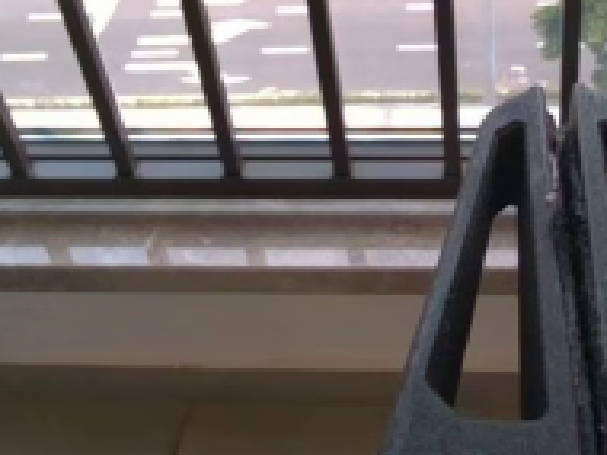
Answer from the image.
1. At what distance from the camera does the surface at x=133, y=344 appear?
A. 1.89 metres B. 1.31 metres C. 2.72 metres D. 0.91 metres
B.
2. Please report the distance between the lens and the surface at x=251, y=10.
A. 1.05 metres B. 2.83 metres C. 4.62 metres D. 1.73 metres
A.
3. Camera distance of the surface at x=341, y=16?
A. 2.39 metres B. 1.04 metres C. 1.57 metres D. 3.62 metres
B.
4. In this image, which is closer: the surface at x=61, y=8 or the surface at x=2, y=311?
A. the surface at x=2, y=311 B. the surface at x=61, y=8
B.
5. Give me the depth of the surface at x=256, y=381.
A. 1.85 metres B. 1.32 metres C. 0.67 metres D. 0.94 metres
B.
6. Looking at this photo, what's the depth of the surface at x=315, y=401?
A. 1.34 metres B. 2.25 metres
A.
